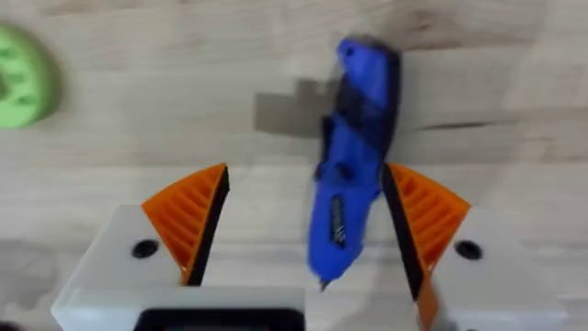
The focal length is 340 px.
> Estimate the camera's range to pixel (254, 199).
331 millimetres
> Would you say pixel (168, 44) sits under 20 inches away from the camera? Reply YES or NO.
YES
